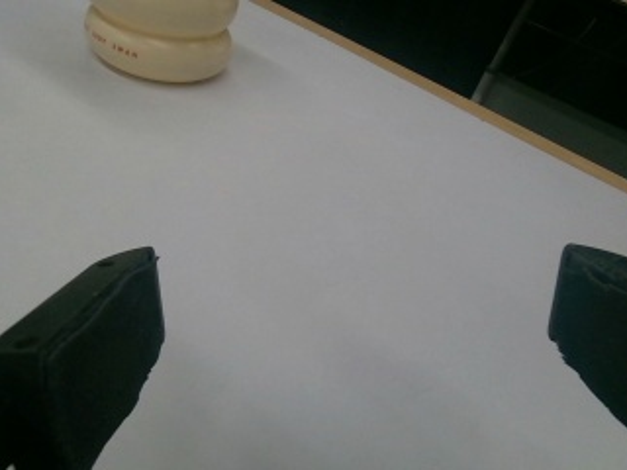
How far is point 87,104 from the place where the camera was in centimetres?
26.6

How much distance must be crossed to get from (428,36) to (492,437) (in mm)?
1710

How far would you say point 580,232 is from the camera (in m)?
0.305

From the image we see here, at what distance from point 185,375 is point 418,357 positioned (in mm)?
101

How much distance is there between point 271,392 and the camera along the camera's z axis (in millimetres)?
162

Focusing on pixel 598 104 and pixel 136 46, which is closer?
pixel 136 46

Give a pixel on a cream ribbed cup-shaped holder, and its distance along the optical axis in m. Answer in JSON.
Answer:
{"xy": [165, 34], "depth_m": 0.281}

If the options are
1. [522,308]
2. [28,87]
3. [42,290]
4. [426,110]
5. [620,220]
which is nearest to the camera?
[42,290]

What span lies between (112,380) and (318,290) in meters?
0.138

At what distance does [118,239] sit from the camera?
19.6 cm

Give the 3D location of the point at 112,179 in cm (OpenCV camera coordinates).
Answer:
(-10.5, -2.9, 22.4)

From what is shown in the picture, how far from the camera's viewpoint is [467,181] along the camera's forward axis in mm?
318

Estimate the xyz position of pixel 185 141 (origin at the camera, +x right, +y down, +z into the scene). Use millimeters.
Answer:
(-79, -58, 264)

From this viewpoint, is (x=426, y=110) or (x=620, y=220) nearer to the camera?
(x=620, y=220)

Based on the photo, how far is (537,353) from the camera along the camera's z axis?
0.692ft

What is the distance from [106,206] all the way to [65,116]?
8.4 centimetres

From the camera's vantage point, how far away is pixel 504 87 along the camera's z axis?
1.625 m

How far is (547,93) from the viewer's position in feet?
5.162
